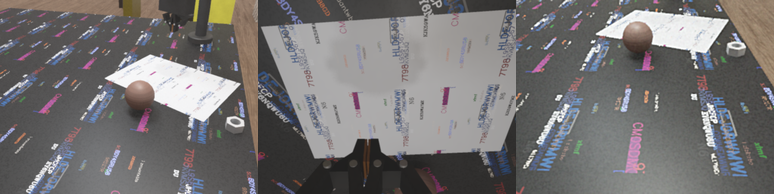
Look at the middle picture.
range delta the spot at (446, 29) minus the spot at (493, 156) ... -11.5 centimetres
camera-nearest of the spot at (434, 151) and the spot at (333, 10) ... the spot at (333, 10)
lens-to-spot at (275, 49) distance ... 22.3 centimetres
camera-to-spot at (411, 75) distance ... 24.2 centimetres
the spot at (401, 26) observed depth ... 21.0 centimetres
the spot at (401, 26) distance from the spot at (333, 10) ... 7.1 centimetres
